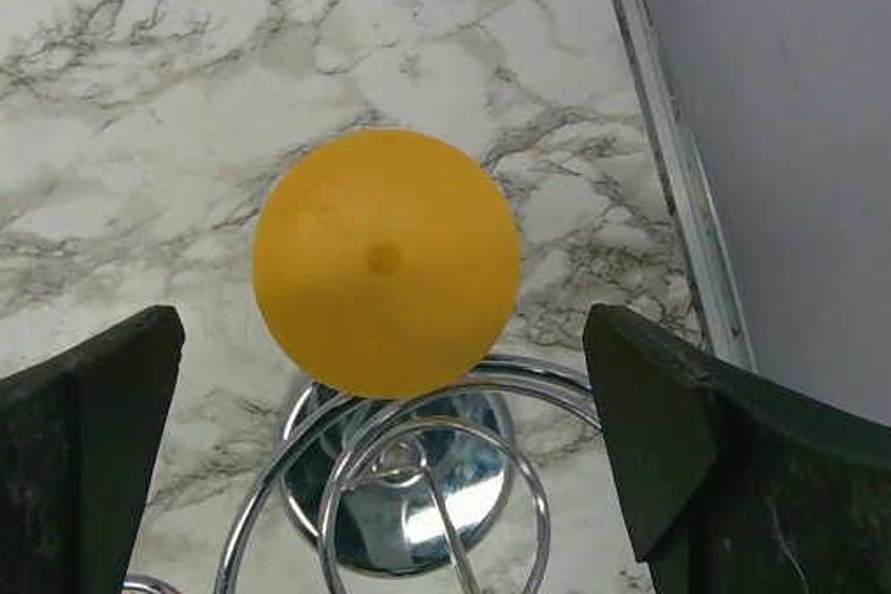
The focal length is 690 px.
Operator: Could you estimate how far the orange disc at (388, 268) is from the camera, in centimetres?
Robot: 19.2cm
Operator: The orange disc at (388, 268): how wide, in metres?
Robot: 0.074m
